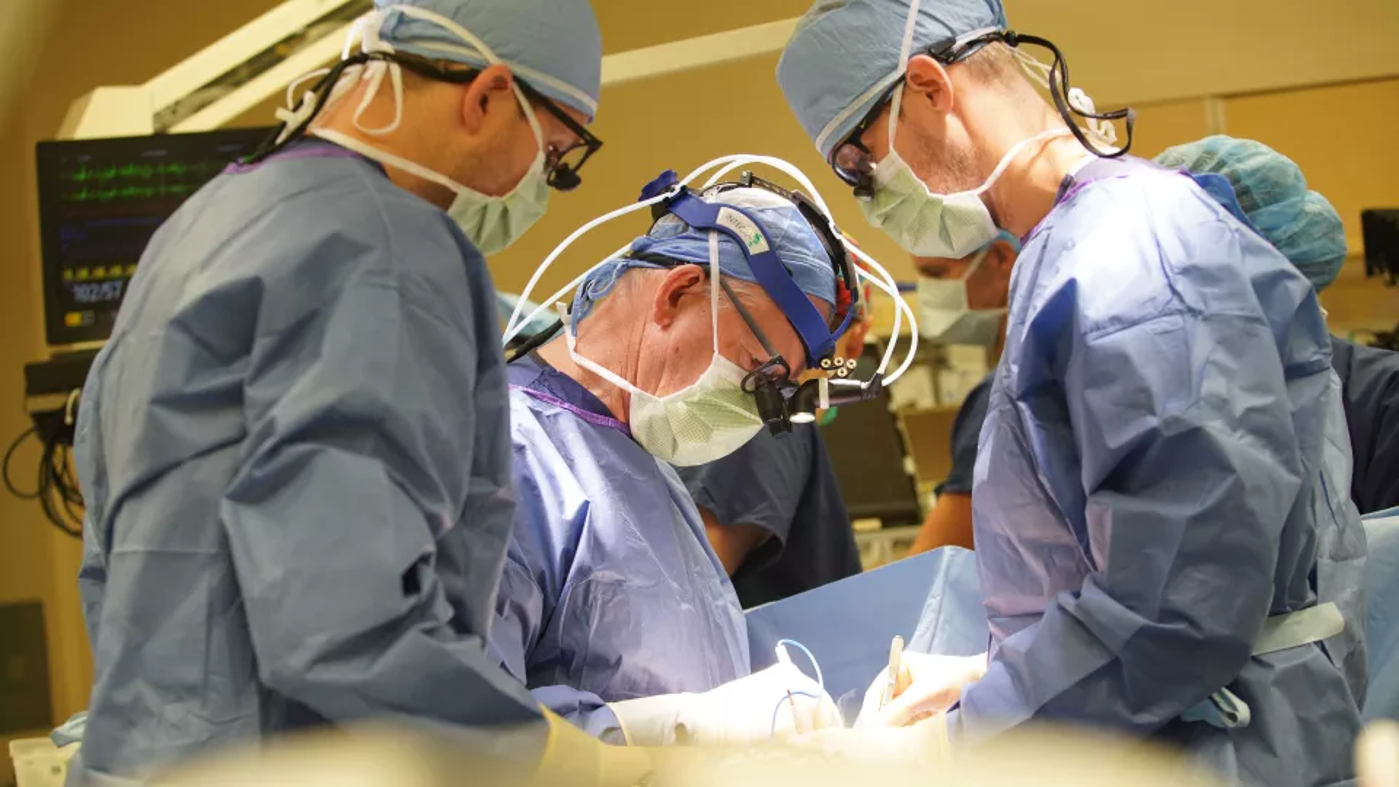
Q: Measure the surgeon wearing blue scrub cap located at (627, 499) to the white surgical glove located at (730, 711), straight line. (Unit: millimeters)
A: 210 millimeters
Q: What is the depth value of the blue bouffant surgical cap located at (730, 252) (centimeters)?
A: 173.9 centimeters
